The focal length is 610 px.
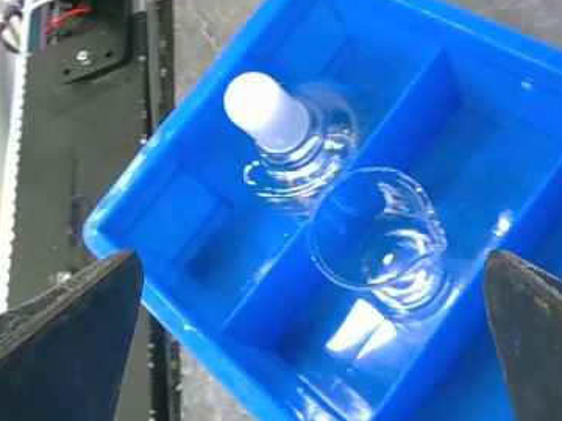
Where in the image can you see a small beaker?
[383,239]

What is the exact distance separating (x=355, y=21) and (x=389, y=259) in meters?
0.137

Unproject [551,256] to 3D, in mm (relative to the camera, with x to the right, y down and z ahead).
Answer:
(134, 23, 296)

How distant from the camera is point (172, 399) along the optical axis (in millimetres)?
364

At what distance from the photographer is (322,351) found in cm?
32.8

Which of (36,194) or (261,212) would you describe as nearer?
(261,212)

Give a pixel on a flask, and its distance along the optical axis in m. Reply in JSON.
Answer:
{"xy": [281, 128], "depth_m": 0.292}

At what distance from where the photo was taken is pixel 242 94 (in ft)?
0.910

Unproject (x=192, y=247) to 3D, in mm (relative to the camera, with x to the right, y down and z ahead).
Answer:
(-53, 22, 375)

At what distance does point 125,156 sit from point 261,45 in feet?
0.521

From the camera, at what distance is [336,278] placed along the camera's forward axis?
26.2 cm

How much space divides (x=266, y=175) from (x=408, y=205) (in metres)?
0.077

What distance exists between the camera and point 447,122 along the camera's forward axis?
0.342 m

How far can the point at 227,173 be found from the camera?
0.361 m

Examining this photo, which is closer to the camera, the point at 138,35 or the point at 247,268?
the point at 247,268

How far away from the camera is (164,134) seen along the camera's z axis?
322 millimetres

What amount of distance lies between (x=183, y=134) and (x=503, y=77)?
0.164 meters

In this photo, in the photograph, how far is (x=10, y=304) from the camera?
0.436 m

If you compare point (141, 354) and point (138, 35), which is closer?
point (141, 354)
